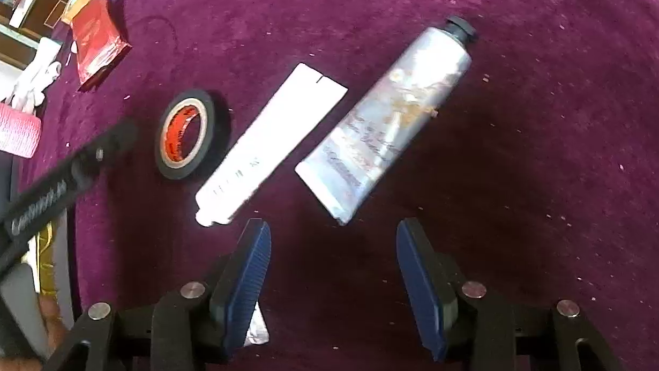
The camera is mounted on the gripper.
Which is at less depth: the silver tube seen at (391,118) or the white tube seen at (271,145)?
The silver tube sits closer.
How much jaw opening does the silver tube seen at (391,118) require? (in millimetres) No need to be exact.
Maybe 28 mm.
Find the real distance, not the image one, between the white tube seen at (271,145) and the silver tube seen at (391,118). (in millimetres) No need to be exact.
It comes to 65 mm.
